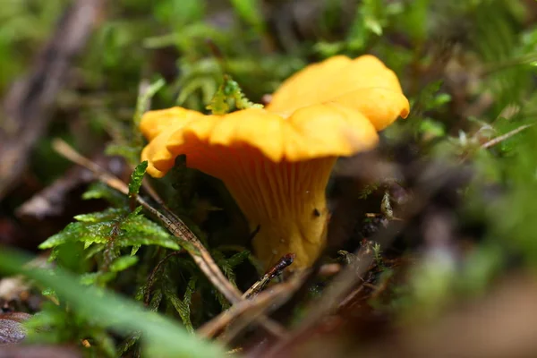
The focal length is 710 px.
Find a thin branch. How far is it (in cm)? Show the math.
Position in the image: (173, 228)
Endpoints: (56, 139), (284, 332)
Size in pixels = √((284 - 56)² + (332 - 139)²) = 299 px
Physical size ≈ 4.6 cm
Distance from the camera = focal length × physical size / size in pixels = 710 × 4.6 / 299 = 10.9 cm
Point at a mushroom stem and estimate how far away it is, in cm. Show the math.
Position in the image: (284, 206)
Endpoints: (263, 157), (308, 266)
Size in pixels = √((308 - 263)² + (266 - 157)²) = 118 px
Physical size ≈ 1.9 cm
Distance from the camera = focal length × physical size / size in pixels = 710 × 1.9 / 118 = 11.4 cm
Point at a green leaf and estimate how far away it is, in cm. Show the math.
Position in the image: (113, 230)
Endpoints: (39, 246), (177, 239)
Size in pixels = √((177 - 39)² + (246 - 239)²) = 138 px
Physical size ≈ 2.0 cm
Distance from the camera = focal length × physical size / size in pixels = 710 × 2.0 / 138 = 10.3 cm
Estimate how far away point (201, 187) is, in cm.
12.3
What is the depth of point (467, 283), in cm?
8.7
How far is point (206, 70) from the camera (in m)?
0.144
